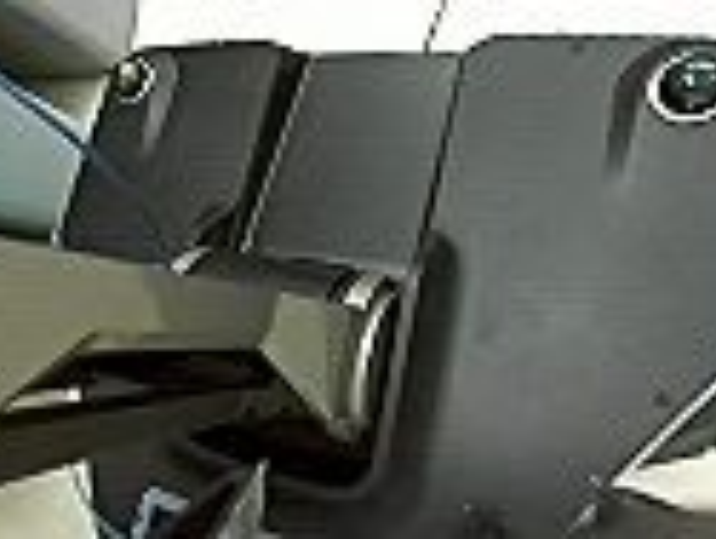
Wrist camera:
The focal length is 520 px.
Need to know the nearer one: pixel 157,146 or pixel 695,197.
It looks like pixel 695,197 is nearer.
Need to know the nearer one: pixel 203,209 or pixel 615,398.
It looks like pixel 615,398 is nearer.
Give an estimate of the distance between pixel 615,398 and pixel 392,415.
Estimated: 16.0 cm.
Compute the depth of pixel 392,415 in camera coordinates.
It's roughly 39.1 cm from the lens.
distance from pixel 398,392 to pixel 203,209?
Just about 26.7 cm.
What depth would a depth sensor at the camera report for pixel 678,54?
39.6 cm or so.
